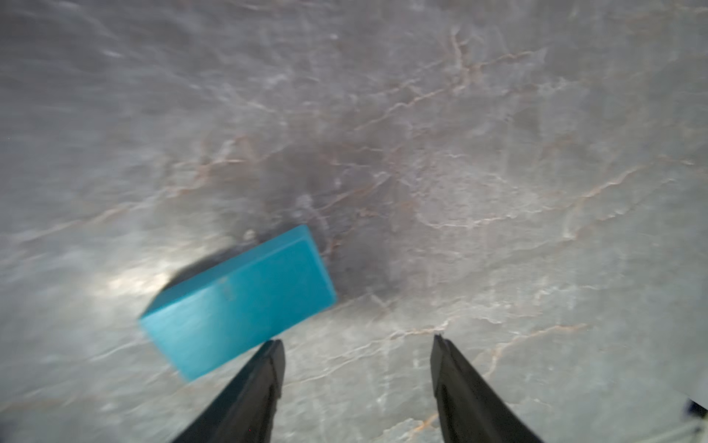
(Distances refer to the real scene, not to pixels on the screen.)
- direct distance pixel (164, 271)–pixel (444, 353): 10.6 centimetres
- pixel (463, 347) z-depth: 14.7 centimetres
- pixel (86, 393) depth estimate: 9.4 centimetres
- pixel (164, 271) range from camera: 9.2 centimetres
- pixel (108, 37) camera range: 7.2 centimetres
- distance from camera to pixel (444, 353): 8.9 centimetres
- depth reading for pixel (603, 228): 15.9 centimetres
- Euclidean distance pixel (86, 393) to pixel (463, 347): 17.5 centimetres
